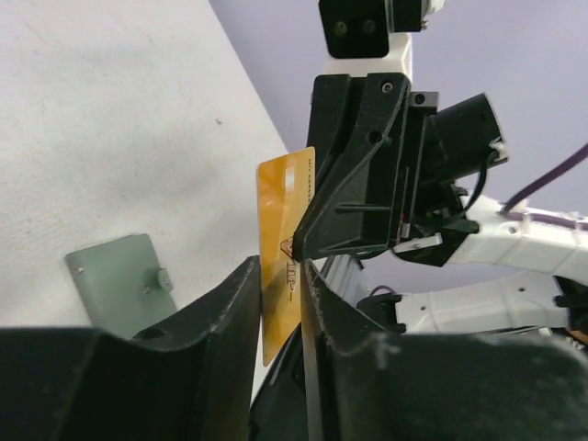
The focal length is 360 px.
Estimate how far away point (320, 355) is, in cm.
6.3
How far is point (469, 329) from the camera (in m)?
0.463
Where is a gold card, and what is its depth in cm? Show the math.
Location: (287, 176)
Edges: (286, 155), (286, 340)
Size in pixels = 340 - 155 = 185 px
Physical size ≈ 8.0 cm
Distance = focal length * physical size / size in pixels = 360 * 8.0 / 185 = 15.6 cm
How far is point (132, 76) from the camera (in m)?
0.438
